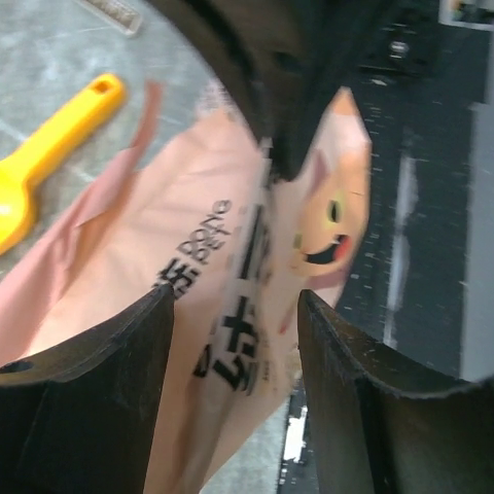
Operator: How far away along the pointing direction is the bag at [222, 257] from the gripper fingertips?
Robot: Approx. 1.9 centimeters.
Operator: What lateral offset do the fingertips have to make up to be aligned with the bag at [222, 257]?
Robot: Looks like 0.6 centimeters left.
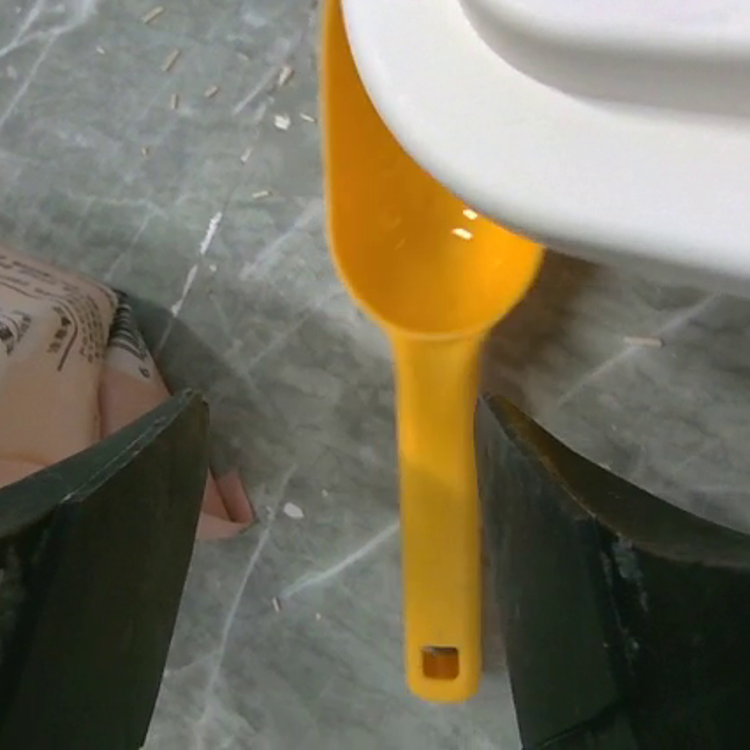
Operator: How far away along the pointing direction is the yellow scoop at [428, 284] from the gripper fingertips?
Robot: Approx. 4.0 centimeters.
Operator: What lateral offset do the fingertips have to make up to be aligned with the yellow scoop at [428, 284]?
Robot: Looks like 2.2 centimeters right.
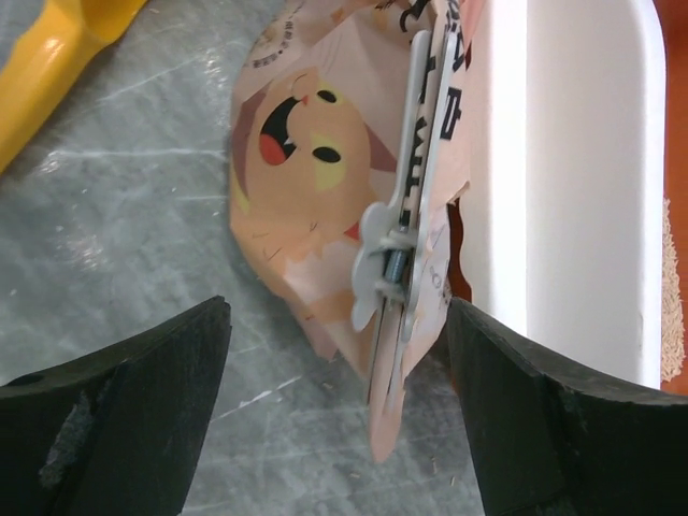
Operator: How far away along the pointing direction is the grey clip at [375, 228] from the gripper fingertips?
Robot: Approx. 1.4 centimeters.
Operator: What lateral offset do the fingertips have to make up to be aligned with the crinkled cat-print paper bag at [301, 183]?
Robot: Looks like 1.9 centimeters left.
